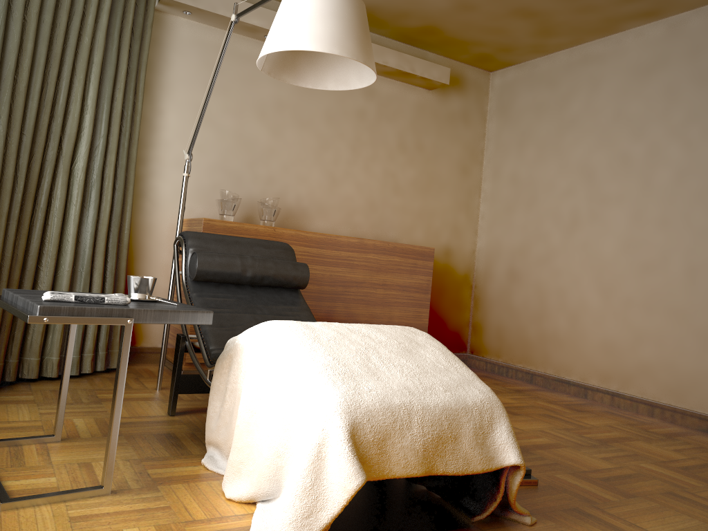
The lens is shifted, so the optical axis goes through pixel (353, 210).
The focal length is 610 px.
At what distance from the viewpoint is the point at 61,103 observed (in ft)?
9.68

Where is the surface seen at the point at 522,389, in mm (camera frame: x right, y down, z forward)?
(1135, 1207, 4117)

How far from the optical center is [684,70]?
3739 mm

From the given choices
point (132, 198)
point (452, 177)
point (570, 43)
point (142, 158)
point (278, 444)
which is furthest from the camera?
point (452, 177)

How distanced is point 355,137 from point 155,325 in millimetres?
1916

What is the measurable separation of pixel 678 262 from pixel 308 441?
2.93 metres

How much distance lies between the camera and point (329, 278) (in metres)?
3.87

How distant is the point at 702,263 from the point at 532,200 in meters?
1.37

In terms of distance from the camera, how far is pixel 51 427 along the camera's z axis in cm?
227

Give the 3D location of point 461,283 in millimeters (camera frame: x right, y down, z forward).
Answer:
(881, 595, 5001)

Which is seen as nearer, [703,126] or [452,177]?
[703,126]

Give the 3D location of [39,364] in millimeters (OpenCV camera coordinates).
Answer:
(-1521, 741, 2949)

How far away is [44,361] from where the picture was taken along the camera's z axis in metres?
3.00

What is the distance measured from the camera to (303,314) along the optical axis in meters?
2.83

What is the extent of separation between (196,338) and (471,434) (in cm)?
141

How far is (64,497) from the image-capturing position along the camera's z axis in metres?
1.65

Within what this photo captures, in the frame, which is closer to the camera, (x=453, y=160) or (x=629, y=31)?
(x=629, y=31)

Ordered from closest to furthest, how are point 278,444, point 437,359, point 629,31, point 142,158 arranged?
point 278,444 → point 437,359 → point 142,158 → point 629,31

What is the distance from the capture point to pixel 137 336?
3.68 meters

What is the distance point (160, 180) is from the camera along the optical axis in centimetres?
378

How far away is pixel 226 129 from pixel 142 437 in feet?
7.28

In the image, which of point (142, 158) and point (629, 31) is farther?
point (629, 31)

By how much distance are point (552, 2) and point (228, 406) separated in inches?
123
